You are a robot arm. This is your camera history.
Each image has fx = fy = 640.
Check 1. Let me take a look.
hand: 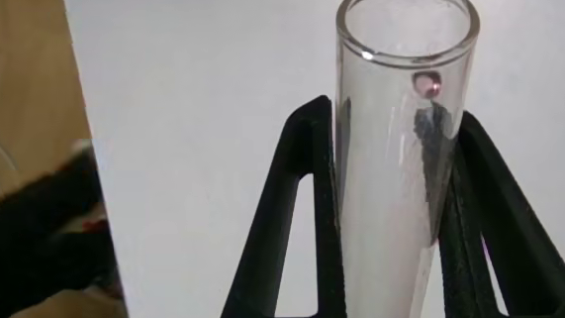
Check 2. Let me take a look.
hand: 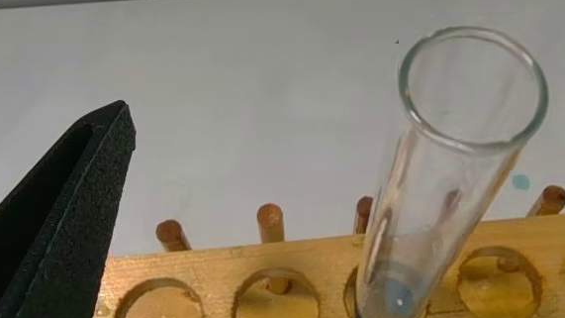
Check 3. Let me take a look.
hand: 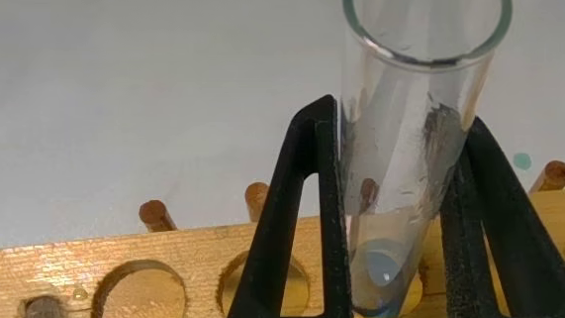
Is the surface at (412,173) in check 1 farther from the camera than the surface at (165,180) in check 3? No
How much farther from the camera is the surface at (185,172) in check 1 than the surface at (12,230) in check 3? 7.2in
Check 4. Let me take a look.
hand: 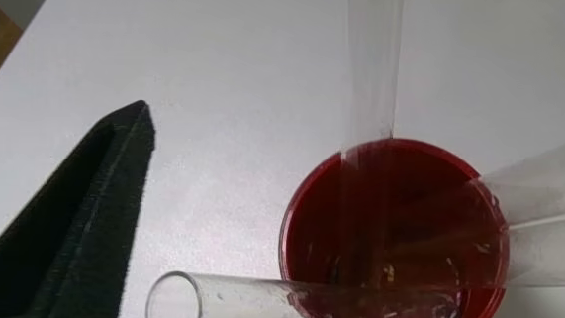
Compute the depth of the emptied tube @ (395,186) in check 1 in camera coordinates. 4.2in
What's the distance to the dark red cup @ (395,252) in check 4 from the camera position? 10.4in
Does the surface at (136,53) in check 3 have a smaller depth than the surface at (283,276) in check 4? No
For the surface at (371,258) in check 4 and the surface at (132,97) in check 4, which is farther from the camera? The surface at (132,97) in check 4
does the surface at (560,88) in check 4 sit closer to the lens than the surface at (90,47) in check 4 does Yes
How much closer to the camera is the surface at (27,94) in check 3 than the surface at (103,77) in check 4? 3.1in
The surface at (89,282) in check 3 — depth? 6.4in
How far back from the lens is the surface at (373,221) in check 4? 10.3in
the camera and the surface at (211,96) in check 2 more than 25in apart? No
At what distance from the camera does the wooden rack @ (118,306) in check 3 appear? 6.5in
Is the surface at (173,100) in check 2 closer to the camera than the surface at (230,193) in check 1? Yes
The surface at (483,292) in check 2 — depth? 6.8in
